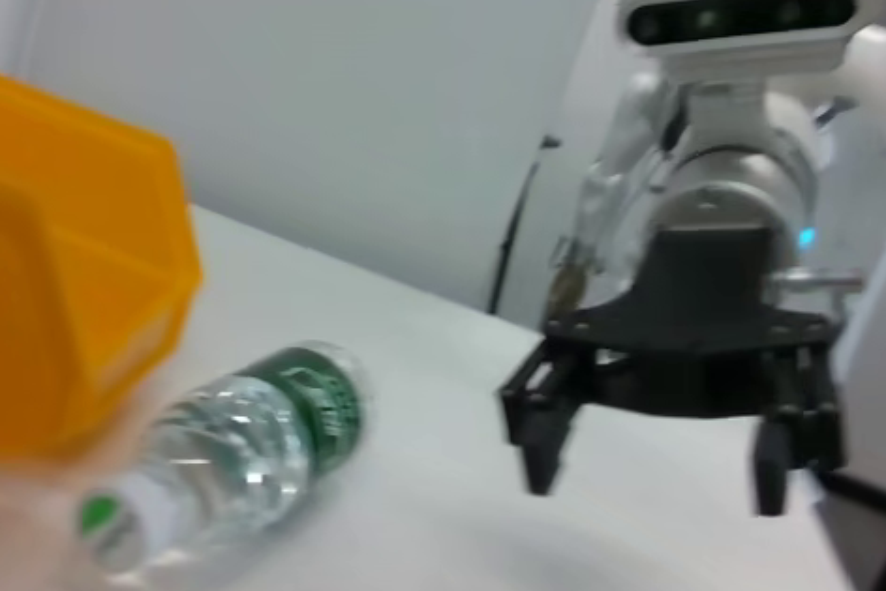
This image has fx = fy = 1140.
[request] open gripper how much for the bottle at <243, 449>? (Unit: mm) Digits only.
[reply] 58
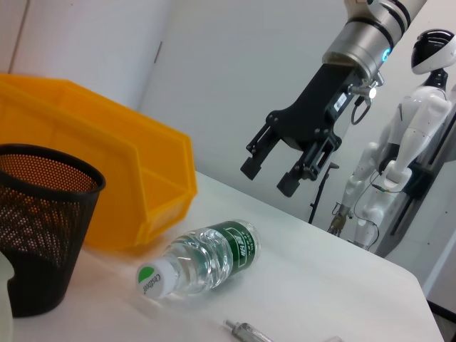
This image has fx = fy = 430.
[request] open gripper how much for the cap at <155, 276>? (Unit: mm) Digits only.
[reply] 35
